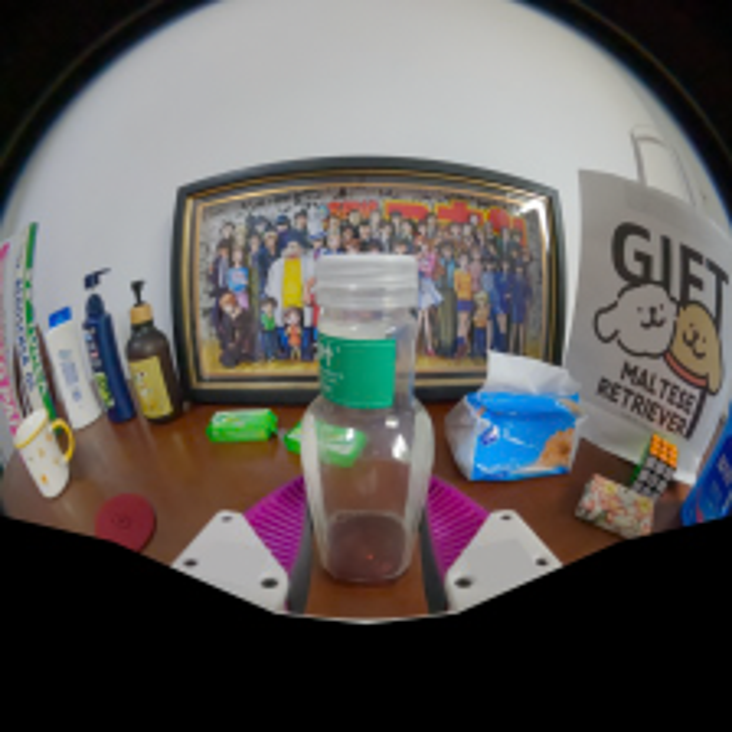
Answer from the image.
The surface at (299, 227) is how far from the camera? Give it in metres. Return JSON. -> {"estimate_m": 0.344}
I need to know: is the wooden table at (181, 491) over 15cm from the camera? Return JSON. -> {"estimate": true}
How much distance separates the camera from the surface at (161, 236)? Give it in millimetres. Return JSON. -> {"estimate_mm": 372}
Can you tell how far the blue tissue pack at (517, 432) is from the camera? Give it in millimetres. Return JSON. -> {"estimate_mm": 241}
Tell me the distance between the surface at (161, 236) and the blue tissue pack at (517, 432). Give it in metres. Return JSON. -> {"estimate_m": 0.609}
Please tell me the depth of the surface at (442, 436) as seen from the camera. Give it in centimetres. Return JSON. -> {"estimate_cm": 32.5}
